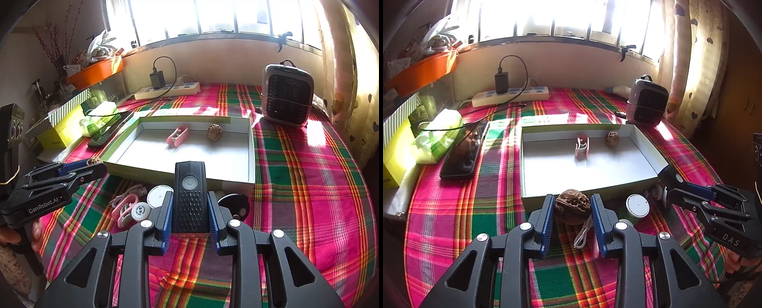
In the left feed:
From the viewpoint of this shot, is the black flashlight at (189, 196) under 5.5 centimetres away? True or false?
false
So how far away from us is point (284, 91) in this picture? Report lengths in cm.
22.3 centimetres
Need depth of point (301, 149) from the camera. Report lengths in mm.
220 millimetres
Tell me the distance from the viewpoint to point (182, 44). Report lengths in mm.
446 millimetres
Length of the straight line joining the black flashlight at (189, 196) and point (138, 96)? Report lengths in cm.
53.8 centimetres
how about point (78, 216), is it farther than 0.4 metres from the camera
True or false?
false
